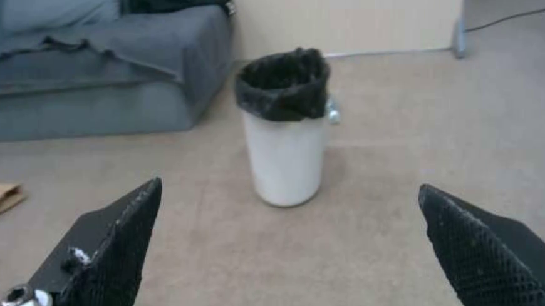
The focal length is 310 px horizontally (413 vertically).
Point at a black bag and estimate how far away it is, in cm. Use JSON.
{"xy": [268, 94], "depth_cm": 69.2}
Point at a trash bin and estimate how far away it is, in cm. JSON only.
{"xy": [289, 113], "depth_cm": 70.3}
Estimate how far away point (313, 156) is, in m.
0.797
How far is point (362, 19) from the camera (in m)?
1.586
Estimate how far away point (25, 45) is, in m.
1.241
